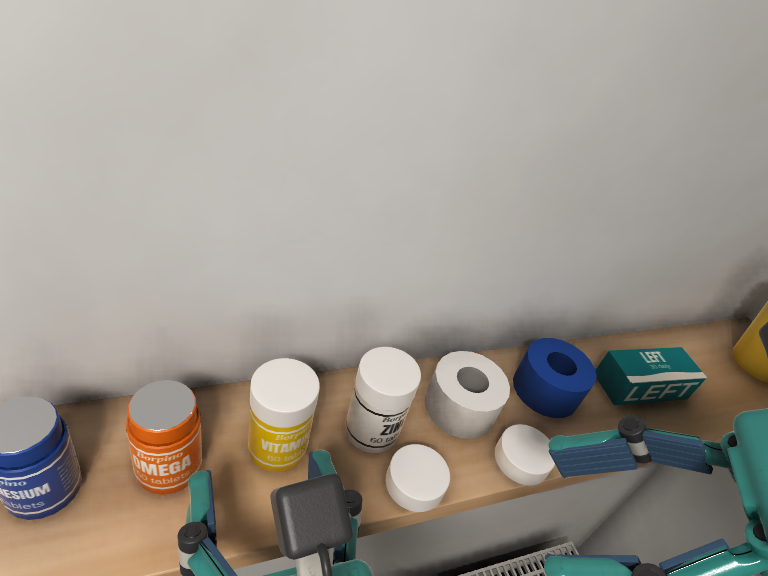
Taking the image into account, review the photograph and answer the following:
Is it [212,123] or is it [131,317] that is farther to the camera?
[131,317]

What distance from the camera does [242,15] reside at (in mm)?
261

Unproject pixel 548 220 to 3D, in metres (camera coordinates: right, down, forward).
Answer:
(0.133, -0.055, 0.432)

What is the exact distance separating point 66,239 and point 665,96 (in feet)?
1.342

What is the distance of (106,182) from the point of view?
11.62 inches

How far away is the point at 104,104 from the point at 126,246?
0.295ft

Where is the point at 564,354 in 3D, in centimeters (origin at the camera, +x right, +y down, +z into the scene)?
(16.6, 6.1, 49.1)

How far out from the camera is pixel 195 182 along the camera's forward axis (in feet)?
1.024

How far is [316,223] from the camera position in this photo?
0.360 m

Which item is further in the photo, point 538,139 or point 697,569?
point 538,139

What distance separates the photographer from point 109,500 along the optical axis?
0.350m

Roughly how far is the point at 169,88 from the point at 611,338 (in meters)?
0.500

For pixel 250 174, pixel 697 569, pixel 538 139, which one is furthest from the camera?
pixel 538 139

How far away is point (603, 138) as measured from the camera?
0.392m

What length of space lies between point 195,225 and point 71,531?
205 mm

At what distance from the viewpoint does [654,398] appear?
0.515 meters

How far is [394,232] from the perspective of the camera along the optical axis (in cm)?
38.8

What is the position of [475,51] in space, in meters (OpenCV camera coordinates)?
(0.054, -0.139, 0.313)

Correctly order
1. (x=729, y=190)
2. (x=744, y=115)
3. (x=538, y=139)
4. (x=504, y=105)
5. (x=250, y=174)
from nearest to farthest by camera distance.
1. (x=250, y=174)
2. (x=504, y=105)
3. (x=538, y=139)
4. (x=744, y=115)
5. (x=729, y=190)

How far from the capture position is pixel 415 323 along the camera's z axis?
467 mm

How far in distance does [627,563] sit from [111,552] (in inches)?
11.55

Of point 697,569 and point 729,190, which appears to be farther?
point 729,190

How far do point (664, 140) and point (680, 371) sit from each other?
0.744 ft
